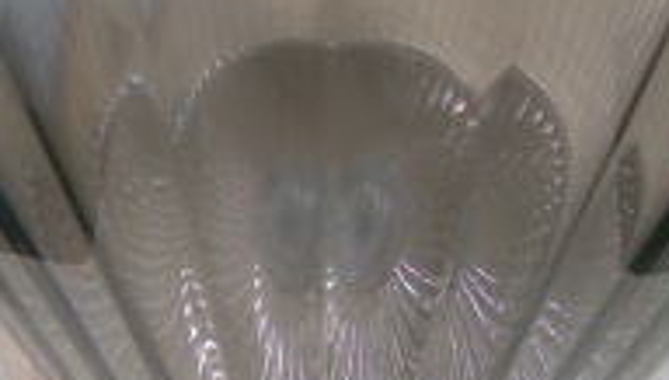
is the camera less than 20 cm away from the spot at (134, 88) Yes
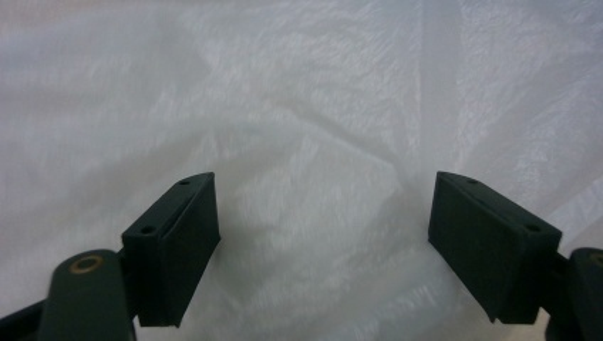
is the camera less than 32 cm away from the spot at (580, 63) Yes
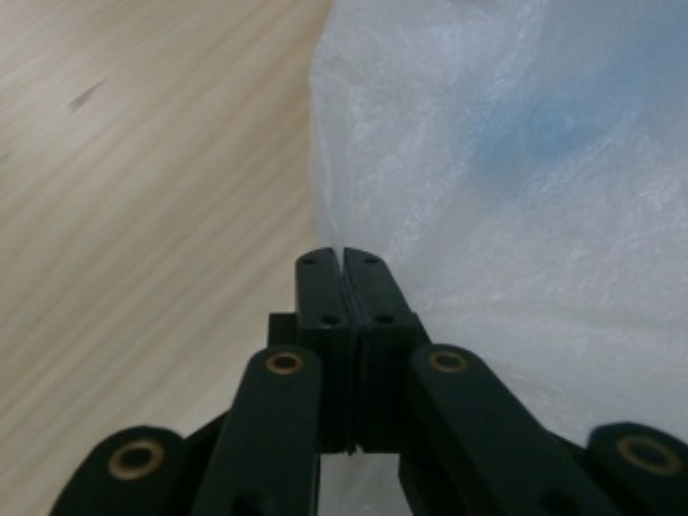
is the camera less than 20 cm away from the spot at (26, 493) Yes
